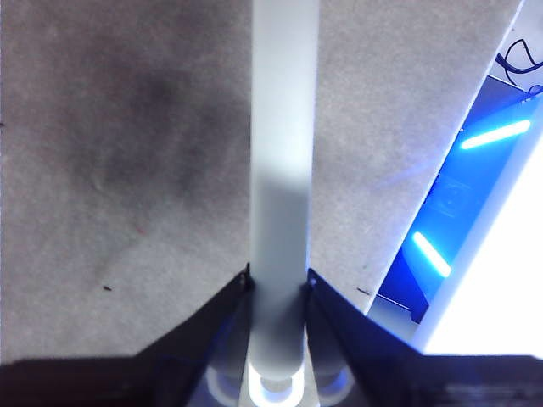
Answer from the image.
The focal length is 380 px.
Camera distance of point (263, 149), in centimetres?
10.8 centimetres
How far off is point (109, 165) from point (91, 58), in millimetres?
64 millimetres
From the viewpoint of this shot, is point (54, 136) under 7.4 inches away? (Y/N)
N
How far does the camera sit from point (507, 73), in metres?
0.867 metres
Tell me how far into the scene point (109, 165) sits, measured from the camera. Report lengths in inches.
9.3 inches
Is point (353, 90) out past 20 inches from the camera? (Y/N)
N
